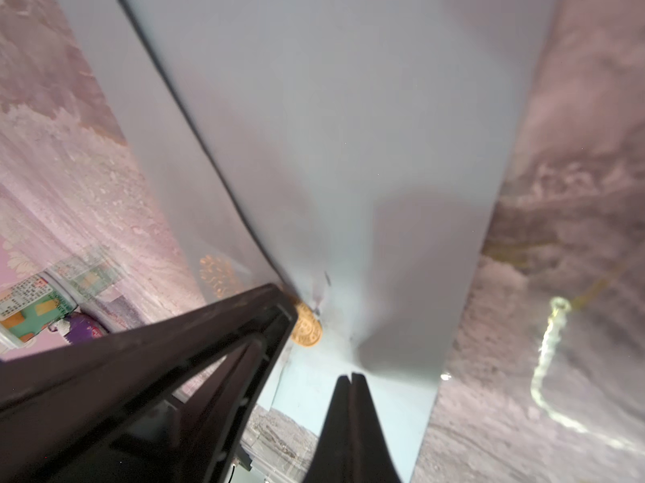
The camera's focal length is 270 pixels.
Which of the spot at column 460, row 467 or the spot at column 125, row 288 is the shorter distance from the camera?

spot at column 460, row 467

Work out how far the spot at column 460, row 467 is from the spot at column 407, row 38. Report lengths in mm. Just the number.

139

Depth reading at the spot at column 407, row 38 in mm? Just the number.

42

